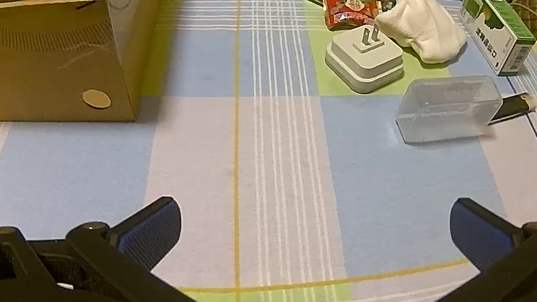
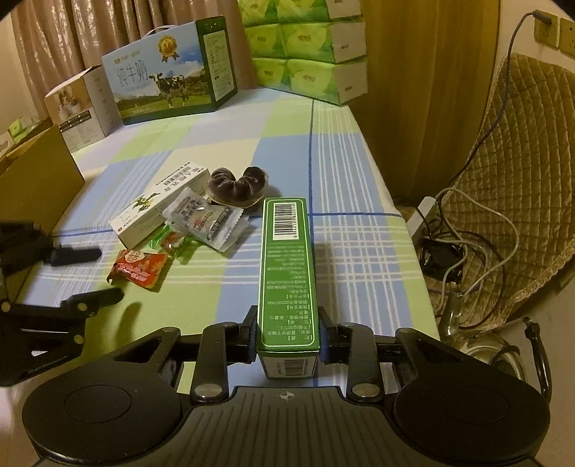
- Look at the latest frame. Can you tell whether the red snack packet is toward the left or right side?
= left
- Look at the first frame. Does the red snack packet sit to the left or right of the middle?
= right
